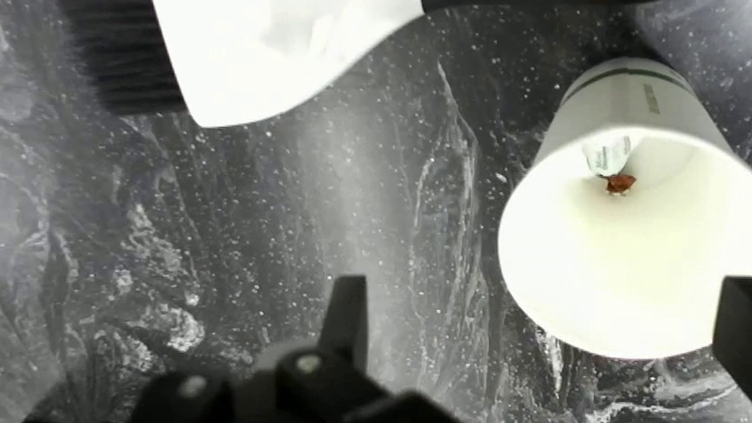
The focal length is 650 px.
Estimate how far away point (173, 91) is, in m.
0.334
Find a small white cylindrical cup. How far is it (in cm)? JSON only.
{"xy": [634, 283], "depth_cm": 24.0}
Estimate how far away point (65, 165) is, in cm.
39.5
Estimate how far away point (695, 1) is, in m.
0.268
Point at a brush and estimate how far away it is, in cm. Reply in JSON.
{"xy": [278, 4], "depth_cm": 27.3}
